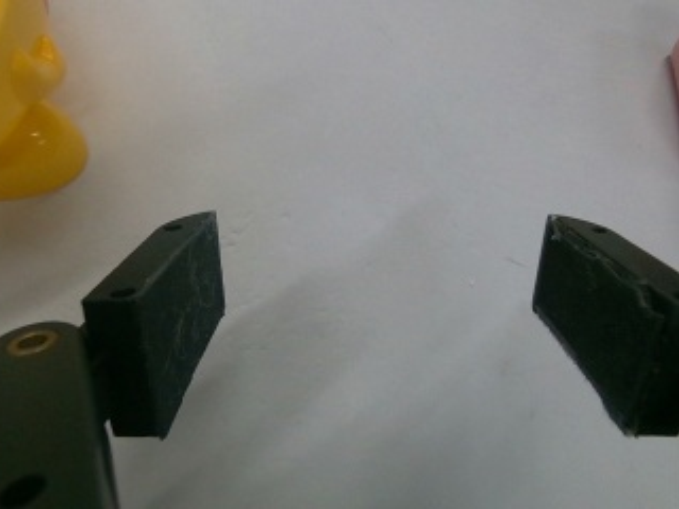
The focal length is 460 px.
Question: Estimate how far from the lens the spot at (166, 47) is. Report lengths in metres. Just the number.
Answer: 0.166

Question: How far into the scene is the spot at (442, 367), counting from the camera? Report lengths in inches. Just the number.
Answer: 5.2

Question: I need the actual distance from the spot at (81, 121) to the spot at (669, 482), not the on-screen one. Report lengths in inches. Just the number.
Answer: 8.2

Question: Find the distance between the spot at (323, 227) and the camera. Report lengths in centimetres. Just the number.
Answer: 14.6

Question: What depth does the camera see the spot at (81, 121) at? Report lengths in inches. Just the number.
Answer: 5.8

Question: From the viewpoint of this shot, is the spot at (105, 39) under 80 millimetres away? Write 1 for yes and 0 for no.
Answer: 0

